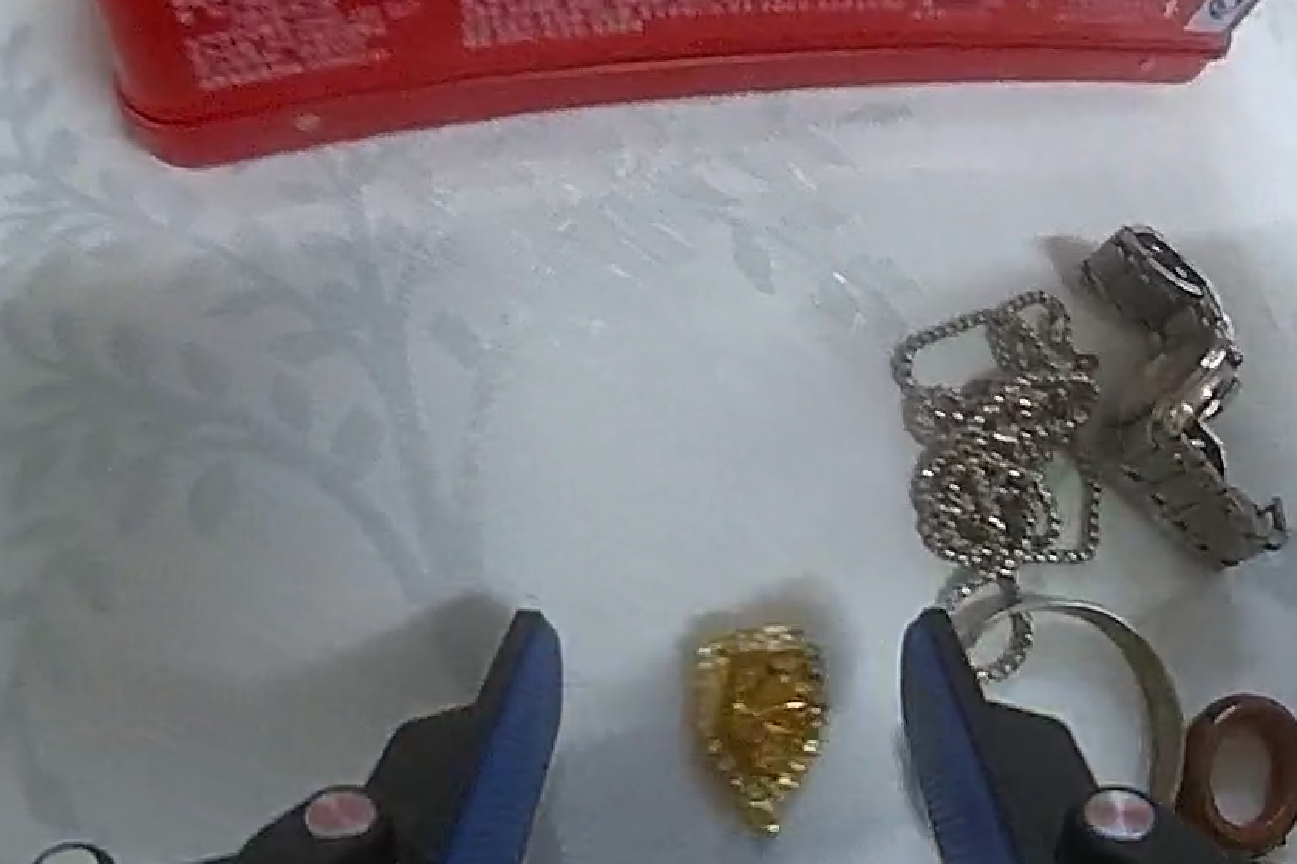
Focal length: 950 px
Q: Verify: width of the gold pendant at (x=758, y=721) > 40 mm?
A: No.
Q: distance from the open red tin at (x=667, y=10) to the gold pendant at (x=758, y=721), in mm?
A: 113 mm.
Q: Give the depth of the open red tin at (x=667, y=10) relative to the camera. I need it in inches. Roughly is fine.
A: 6 in.
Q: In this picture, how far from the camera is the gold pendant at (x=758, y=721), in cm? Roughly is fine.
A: 13 cm.
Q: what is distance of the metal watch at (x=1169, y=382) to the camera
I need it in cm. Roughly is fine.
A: 15 cm.
